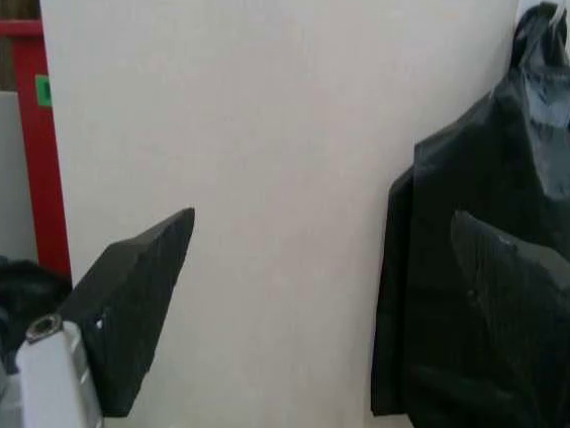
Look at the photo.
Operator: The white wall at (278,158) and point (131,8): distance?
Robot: About 0.229m
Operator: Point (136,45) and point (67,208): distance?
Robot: About 0.206m
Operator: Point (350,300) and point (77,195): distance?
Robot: About 0.405m
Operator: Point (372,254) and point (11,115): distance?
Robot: About 0.721m
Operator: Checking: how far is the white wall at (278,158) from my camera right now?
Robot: About 0.440m
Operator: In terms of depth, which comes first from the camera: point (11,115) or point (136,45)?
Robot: Point (136,45)
